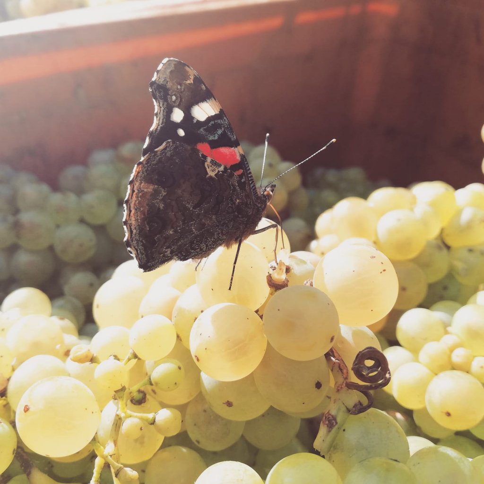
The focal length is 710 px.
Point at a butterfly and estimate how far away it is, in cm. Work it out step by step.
Pixel: (188, 178)
Opposite edges: (188, 65), (190, 257)
Apparent size = √((190 − 188)² + (257 − 65)²) = 192 px
Actual size ≈ 3.8 cm
Depth = focal length × actual size ÷ apparent size = 710 × 3.8 ÷ 192 = 14.1 cm
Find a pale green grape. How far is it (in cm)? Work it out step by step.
Pixel: (57, 417)
Opposite edges: (18, 433), (95, 399)
Apparent size = √((95 − 18)² + (433 − 399)²) = 84 px
Actual size ≈ 1.4 cm
Depth = focal length × actual size ÷ apparent size = 710 × 1.4 ÷ 84 = 11.8 cm
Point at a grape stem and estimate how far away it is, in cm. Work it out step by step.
Pixel: (350, 392)
Opposite edges: (317, 451), (375, 348)
Apparent size = √((375 − 317)² + (451 − 348)²) = 118 px
Actual size ≈ 1.9 cm
Depth = focal length × actual size ÷ apparent size = 710 × 1.9 ÷ 118 = 11.4 cm
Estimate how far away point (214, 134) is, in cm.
14.4
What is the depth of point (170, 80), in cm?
13.9
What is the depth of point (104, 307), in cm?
14.4
